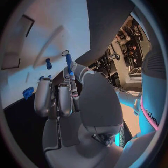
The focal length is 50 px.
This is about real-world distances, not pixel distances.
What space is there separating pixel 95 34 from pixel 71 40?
84 millimetres

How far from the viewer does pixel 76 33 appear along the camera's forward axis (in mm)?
84

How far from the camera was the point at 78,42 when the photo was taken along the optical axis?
4.67 inches

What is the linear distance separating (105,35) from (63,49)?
172 millimetres

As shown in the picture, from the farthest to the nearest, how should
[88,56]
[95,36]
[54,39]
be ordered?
[88,56]
[95,36]
[54,39]

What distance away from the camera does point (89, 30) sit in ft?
0.315

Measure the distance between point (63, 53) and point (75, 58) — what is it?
93 mm

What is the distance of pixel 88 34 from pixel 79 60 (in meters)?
0.160

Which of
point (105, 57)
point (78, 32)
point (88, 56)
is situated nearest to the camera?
point (78, 32)

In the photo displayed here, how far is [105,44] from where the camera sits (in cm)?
22.3

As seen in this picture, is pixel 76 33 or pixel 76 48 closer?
pixel 76 33

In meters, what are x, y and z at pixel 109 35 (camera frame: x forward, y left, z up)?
(0.147, -0.118, 0.173)

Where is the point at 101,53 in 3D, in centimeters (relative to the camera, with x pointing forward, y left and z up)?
(39.5, -18.3, 22.7)

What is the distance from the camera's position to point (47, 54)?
8.3cm

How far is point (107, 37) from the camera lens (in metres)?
0.163

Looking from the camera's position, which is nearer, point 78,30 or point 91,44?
point 78,30

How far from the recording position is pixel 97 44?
0.617 feet

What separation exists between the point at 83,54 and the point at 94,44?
6.6cm

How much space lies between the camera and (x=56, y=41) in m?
0.073

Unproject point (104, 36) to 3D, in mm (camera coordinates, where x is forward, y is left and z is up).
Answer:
(148, -91, 159)

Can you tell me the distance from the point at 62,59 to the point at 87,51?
0.126m

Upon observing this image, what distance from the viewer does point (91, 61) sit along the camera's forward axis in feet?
1.443
